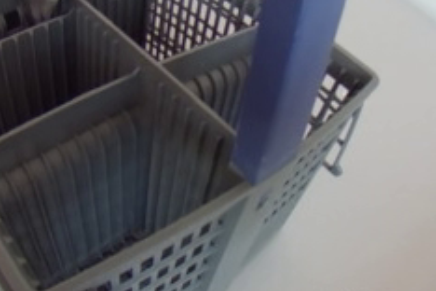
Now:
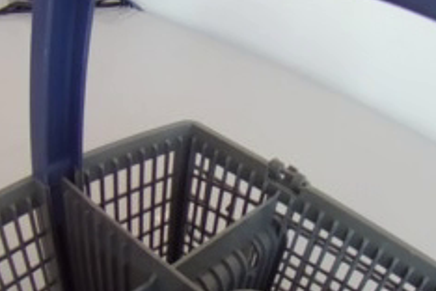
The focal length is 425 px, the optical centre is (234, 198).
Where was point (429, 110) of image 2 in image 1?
out of view
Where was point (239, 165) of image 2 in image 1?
out of view
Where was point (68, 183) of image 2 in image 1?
out of view
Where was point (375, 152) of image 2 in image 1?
out of view
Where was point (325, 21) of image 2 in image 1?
out of view
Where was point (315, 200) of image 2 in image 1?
out of view
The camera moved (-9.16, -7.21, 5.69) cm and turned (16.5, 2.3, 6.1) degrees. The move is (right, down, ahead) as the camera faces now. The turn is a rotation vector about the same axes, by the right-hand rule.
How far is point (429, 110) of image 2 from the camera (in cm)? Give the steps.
Match in image 1: out of view, so can't triangulate
Estimated depth ≈ 53.0 cm
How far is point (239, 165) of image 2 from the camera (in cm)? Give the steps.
Match in image 1: out of view, so can't triangulate
Estimated depth ≈ 19.1 cm
